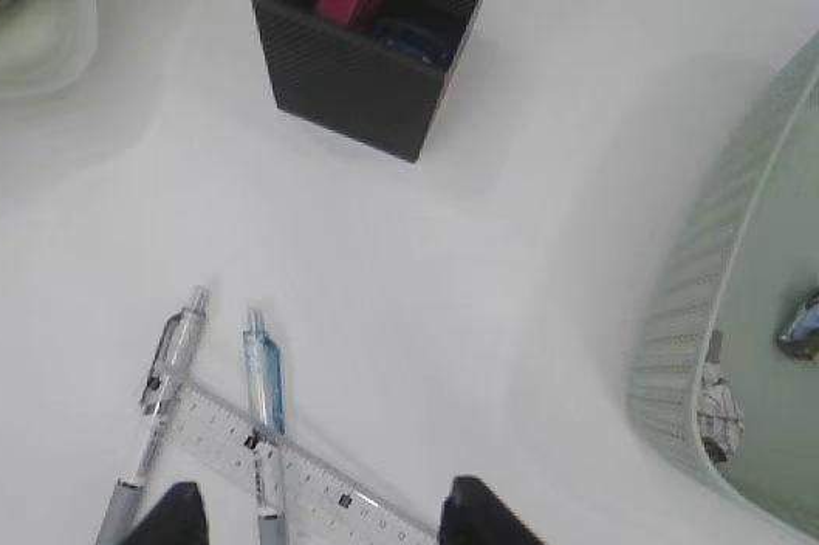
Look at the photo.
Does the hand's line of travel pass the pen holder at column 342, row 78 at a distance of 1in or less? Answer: no
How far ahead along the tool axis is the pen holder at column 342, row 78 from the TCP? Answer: I'd say 19.8cm.
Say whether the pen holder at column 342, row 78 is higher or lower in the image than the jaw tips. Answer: The pen holder at column 342, row 78 is higher in the image.
